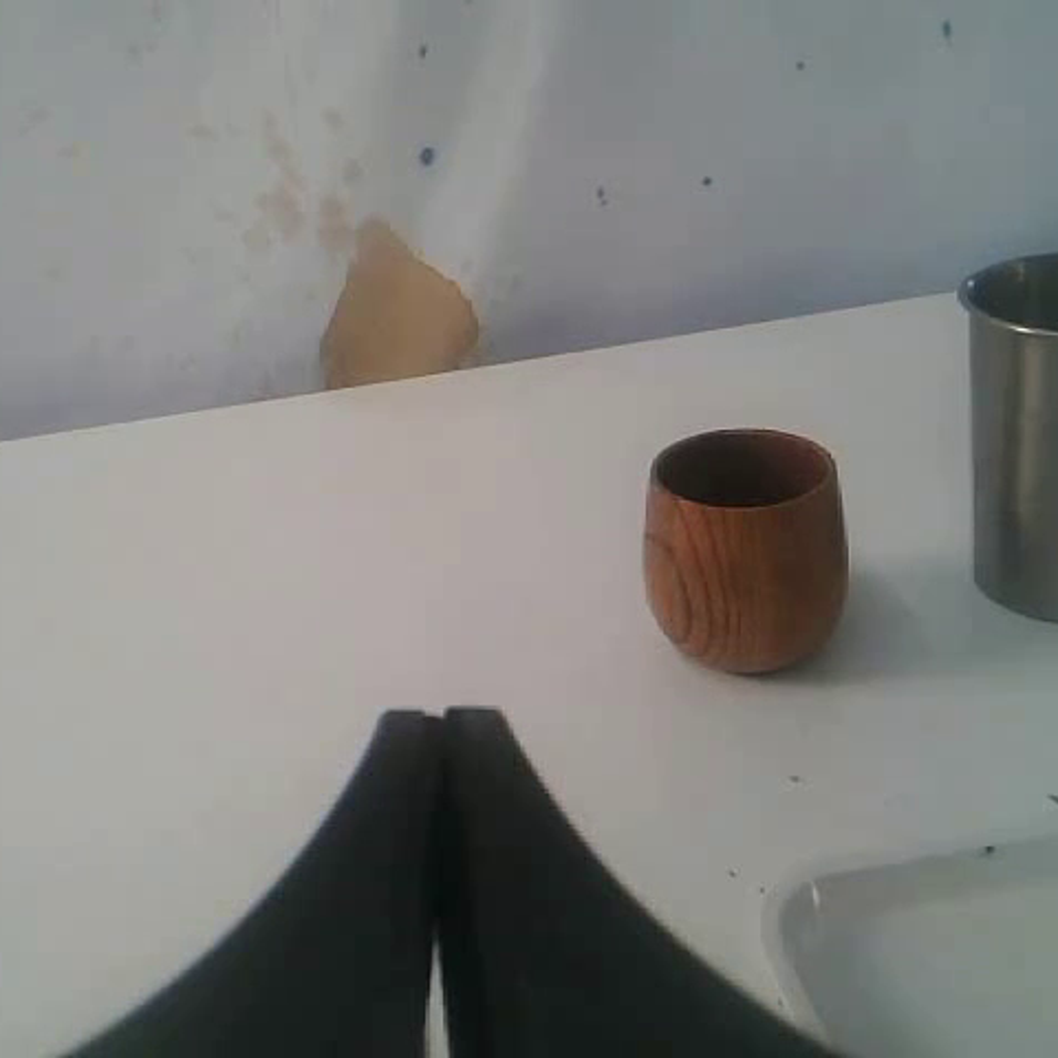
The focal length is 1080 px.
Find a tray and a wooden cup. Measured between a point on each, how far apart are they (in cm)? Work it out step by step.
Tray: pixel (801, 924), depth ≈ 31.2 cm
Wooden cup: pixel (746, 552), depth ≈ 37.7 cm
Difference in the image plane ≈ 10.2 cm
Depth difference = 37.7 - 31.2 = 6.5 cm
Distance = sqrt(difference in the image plane^2 + depth difference^2) = sqrt(10.2^2 + 6.5^2) = 12.1 cm
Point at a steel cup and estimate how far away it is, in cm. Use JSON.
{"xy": [1052, 444], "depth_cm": 37.5}
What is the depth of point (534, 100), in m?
0.69
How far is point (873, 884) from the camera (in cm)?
31.7
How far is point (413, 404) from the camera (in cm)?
69.6
